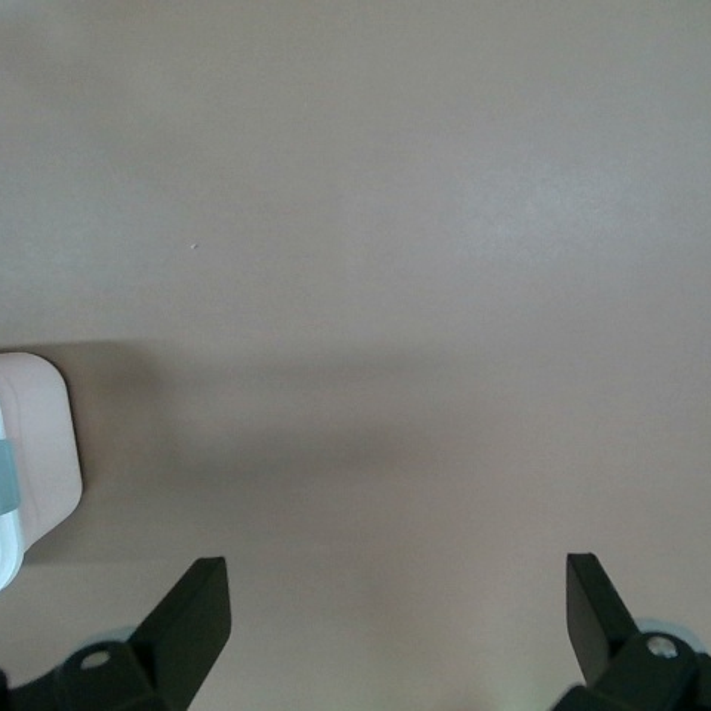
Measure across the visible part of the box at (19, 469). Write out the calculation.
True span ≈ 21.4 cm
Edge pixels: (19, 353), (19, 566)
Apparent span = 566 - 353 = 213 px
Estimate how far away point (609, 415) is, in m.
0.62
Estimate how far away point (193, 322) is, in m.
0.62
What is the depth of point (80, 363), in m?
0.63
